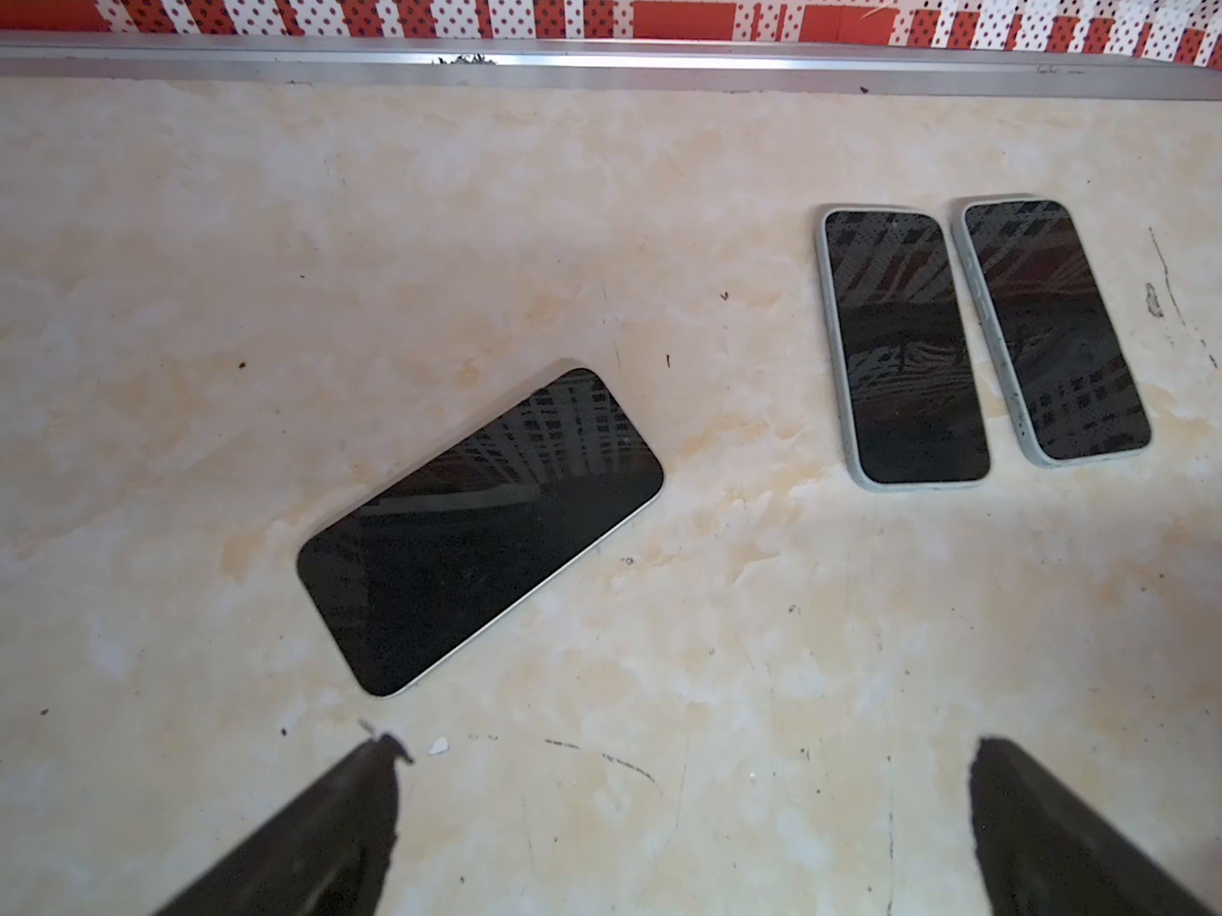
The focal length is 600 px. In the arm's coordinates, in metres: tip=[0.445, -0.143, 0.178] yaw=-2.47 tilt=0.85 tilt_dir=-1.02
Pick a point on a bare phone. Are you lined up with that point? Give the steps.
Bare phone: at (480, 533)
Where the gripper would land if lowered straight down: (626, 725)
Offset right in the image ~ -0.064 m
Offset up in the image ~ 0.072 m
Image right, in the arm's axes = (cos(yaw), sin(yaw)) = (cos(-2.47), sin(-2.47)) = (-0.783, -0.622)
Image up, in the arm's axes = (-sin(yaw), cos(yaw)) = (0.622, -0.783)
Move = offset right * image right + offset up * image up = -0.064 * (-0.783, -0.622) + 0.072 * (0.622, -0.783) = (0.095, -0.017) m
Goal = tip + move = (0.445, -0.143) + (0.095, -0.017) = (0.540, -0.160) m
Distance to move = sqrt(0.095**2 + (-0.017)**2) = 0.097 m
Lined up (within 0.02 m)? 0.097 >= 0.02, so no
